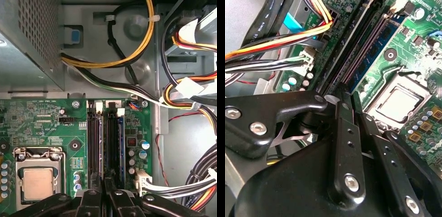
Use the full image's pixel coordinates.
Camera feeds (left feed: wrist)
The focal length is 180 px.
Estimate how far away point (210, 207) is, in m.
0.210
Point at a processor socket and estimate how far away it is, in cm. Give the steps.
Pixel: (39, 181)
Edges: (22, 184), (53, 184)
Apparent span = 53 − 22 = 31 px
True span ≈ 3.1 cm
Depth = focal length × true span / apparent span = 180 × 3.1 / 31 = 18.0 cm
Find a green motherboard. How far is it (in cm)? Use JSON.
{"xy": [37, 118], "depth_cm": 18.8}
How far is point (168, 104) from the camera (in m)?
0.172
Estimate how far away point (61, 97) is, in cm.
19.6
